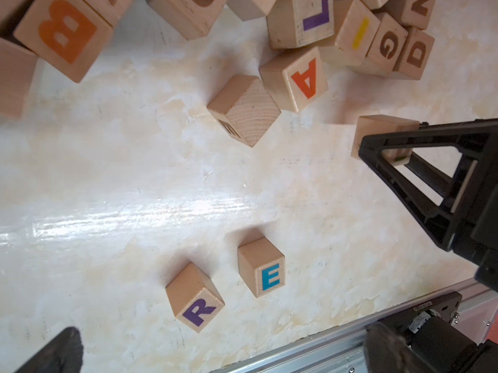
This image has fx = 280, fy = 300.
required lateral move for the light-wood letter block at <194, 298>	left
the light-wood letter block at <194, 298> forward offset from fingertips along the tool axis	0.081 meters
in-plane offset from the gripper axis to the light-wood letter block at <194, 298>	left by 0.018 meters and down by 0.072 meters
